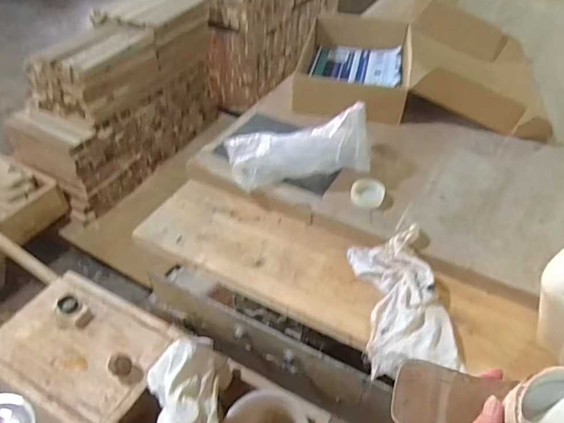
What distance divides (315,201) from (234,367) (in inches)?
10.76

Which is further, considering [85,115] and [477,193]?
[85,115]

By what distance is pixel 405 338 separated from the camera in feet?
1.71

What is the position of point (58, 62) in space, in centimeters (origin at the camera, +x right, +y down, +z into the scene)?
(-76.8, -51.0, 159.7)

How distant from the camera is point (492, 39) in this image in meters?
0.97

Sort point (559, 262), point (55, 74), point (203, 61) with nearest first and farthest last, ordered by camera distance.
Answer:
point (559, 262)
point (55, 74)
point (203, 61)

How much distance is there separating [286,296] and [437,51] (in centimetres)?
63.5

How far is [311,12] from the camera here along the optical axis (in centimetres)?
238.9

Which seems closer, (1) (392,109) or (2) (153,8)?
(1) (392,109)

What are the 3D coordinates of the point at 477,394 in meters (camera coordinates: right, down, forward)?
(0.168, 0.157, 0.383)

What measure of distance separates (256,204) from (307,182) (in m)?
0.08

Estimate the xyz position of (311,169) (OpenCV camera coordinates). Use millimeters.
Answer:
(44, -63, 680)

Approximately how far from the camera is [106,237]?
67.68 inches

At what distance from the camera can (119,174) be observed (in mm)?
1806

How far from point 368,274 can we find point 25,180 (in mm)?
1520

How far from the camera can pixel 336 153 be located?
659 millimetres

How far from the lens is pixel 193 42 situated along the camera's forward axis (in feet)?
6.53

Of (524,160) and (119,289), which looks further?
(119,289)

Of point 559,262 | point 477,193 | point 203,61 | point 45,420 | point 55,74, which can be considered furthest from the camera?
point 203,61

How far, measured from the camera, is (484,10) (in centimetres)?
120.2

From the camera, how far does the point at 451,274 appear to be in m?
0.58

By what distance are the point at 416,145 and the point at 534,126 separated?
206 mm

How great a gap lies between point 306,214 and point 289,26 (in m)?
1.83
